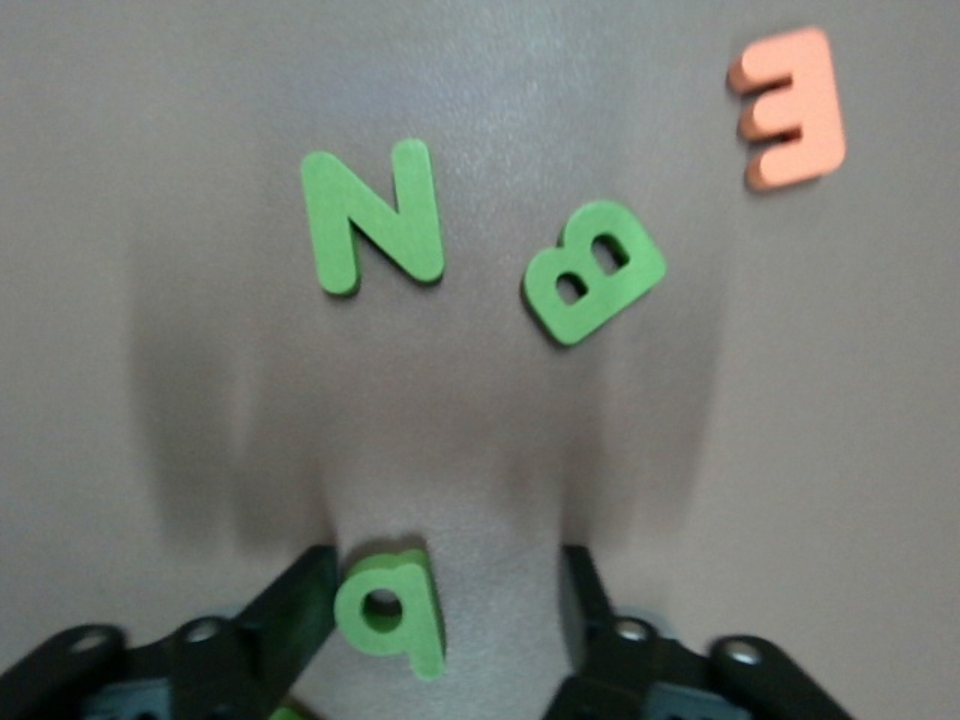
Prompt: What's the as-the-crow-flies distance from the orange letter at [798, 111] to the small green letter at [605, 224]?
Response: 2.0 inches

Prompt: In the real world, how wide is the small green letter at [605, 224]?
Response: 0.9 inches

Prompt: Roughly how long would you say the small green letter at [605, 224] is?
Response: 1.2 inches

